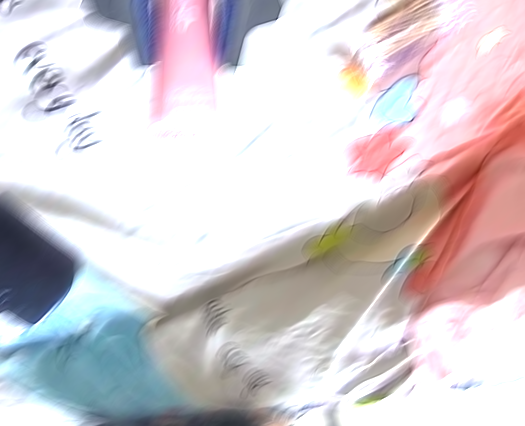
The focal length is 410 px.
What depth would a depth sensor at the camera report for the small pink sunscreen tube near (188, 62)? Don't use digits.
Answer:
Four inches
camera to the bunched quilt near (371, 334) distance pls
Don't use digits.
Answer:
Twenty-two inches
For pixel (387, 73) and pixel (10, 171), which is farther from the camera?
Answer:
Pixel (387, 73)
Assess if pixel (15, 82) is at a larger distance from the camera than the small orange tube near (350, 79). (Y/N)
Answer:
N
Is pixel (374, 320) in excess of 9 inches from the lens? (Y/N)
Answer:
Y
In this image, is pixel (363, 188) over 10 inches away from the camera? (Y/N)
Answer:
Y
